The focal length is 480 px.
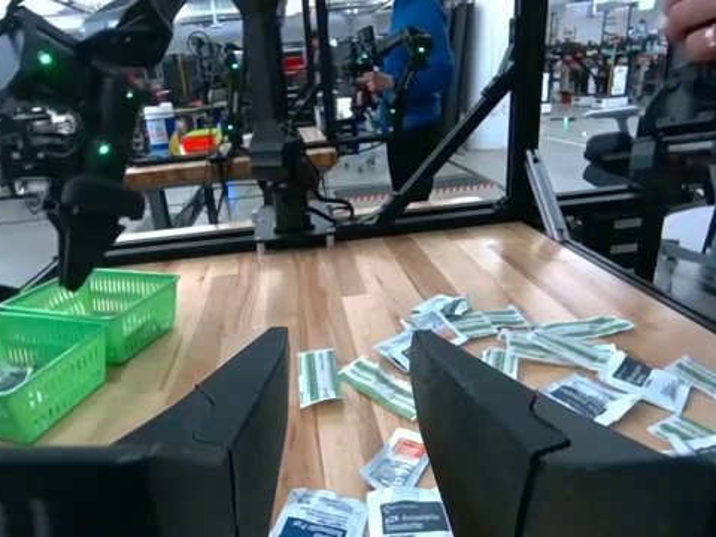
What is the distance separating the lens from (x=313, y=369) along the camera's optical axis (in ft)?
1.435

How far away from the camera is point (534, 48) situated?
2.368 ft

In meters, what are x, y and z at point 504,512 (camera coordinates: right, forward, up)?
(0.020, 0.069, -0.034)

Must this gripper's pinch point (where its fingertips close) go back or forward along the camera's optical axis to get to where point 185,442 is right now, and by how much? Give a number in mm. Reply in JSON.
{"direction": "back", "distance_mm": 53}

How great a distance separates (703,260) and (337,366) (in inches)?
121.85

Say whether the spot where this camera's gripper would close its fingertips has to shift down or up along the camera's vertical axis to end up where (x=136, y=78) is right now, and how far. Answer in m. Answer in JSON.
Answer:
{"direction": "up", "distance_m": 0.207}

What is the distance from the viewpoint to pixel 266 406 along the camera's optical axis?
7.3 cm

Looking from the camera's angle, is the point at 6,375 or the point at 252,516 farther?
the point at 6,375

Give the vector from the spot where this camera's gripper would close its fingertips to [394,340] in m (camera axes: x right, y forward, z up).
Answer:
(0.034, 0.359, -0.049)

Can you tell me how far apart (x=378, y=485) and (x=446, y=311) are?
0.245 meters

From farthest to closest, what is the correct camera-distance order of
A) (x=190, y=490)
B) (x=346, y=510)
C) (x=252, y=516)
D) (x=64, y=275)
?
(x=64, y=275), (x=346, y=510), (x=252, y=516), (x=190, y=490)

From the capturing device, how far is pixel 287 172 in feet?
2.295

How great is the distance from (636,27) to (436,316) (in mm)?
4915

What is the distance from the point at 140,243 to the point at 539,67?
26.96 inches

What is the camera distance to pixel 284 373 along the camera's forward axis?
0.290ft

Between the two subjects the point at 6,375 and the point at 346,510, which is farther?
the point at 6,375

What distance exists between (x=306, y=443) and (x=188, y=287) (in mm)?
363

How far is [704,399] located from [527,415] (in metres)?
0.390

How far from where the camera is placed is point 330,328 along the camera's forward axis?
1.663 ft

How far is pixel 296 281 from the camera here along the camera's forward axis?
2.070ft

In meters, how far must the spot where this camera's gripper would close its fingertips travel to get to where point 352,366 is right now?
0.333

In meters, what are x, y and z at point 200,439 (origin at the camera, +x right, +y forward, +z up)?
(-0.020, 0.058, -0.021)

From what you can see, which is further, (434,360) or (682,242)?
(682,242)

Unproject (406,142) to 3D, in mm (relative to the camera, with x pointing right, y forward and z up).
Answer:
(202, 2113, 541)

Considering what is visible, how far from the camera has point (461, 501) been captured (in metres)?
0.082

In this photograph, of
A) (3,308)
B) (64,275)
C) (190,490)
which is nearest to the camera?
(190,490)

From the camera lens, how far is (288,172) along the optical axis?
2.304 feet
